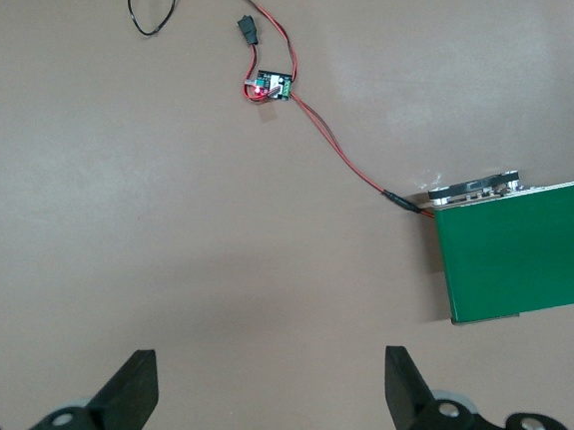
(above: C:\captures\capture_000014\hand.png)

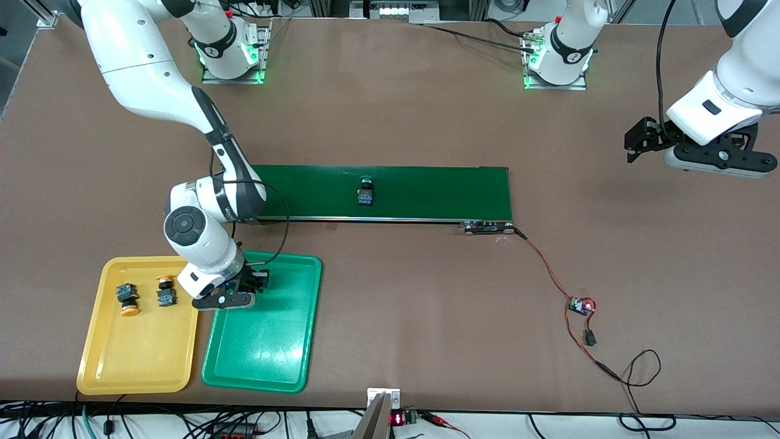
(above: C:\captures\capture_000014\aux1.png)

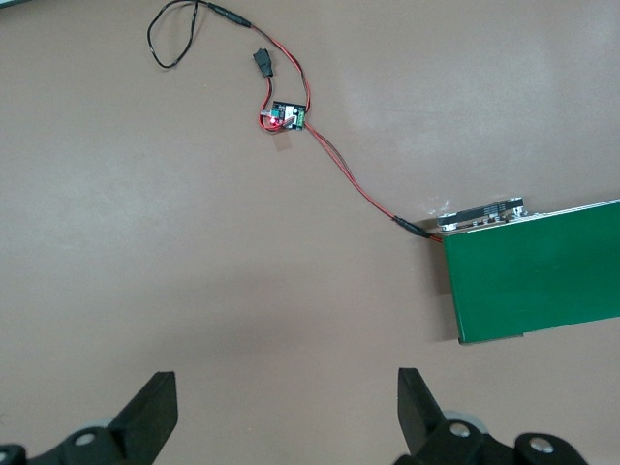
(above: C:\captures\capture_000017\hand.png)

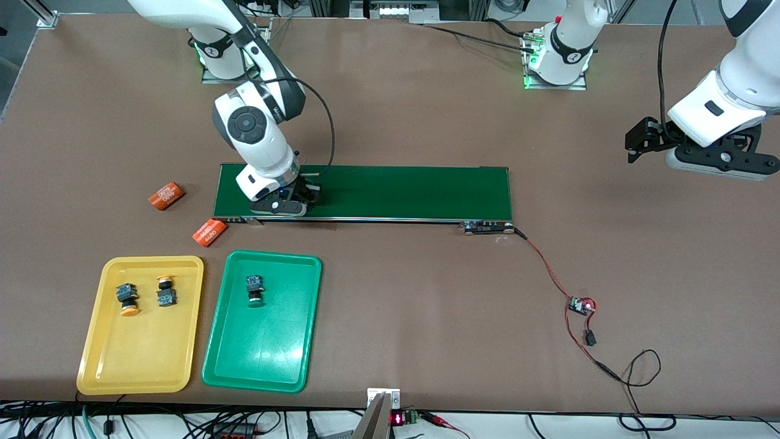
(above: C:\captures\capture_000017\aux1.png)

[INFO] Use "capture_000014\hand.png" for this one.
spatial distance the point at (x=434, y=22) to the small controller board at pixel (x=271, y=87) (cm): 24
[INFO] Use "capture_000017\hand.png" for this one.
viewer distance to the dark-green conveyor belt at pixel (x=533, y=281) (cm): 48
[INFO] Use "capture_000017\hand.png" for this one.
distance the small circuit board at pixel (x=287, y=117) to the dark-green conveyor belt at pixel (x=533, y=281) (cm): 40
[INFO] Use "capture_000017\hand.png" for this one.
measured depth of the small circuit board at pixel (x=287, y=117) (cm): 54
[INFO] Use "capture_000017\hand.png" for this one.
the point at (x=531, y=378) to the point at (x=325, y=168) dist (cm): 45
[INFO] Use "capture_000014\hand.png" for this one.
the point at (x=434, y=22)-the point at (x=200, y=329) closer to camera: point at (x=434, y=22)
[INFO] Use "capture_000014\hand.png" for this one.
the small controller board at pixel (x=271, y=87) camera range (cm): 54
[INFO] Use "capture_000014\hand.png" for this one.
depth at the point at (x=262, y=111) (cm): 55
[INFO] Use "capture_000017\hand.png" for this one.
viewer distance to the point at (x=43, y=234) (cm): 61
